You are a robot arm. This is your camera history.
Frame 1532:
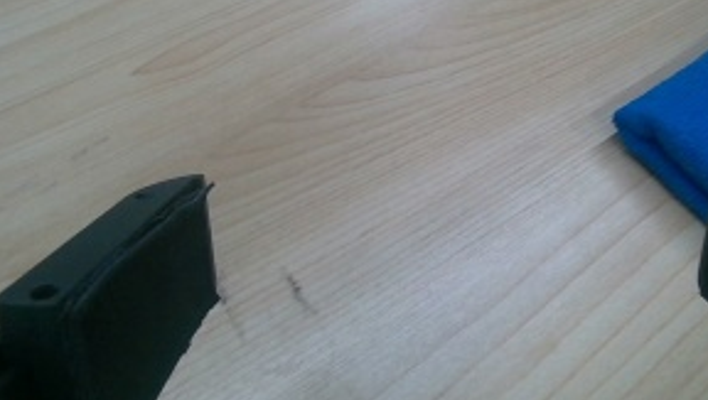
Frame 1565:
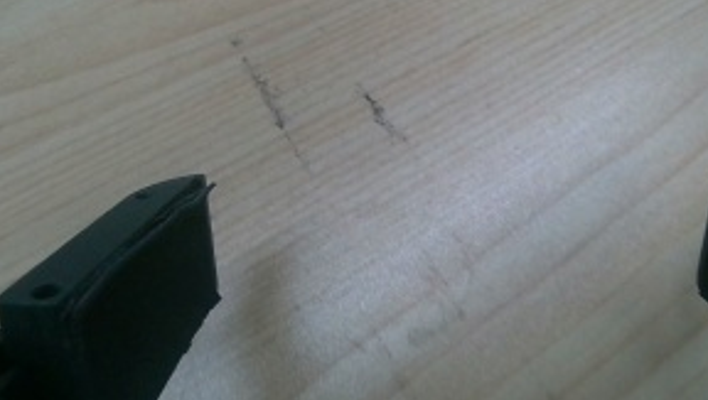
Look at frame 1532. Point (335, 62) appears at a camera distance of 221 millimetres.
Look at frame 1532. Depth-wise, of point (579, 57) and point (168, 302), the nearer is point (168, 302).
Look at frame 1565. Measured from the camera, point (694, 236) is 109 millimetres away.
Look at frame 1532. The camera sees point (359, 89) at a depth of 214 millimetres.
